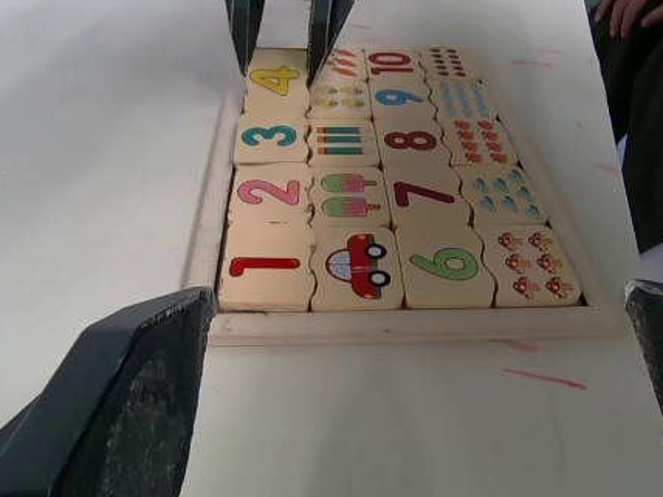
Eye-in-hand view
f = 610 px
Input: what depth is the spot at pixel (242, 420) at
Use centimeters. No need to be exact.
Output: approximately 15 centimeters
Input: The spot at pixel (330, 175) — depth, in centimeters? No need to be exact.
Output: approximately 23 centimeters
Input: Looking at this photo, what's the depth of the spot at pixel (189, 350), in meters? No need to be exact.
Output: approximately 0.09 meters
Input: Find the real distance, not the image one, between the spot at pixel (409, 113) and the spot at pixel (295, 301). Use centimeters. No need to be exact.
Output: approximately 12 centimeters
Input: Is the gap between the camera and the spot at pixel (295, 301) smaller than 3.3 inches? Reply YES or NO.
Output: NO
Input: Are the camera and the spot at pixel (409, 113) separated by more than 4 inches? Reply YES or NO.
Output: YES
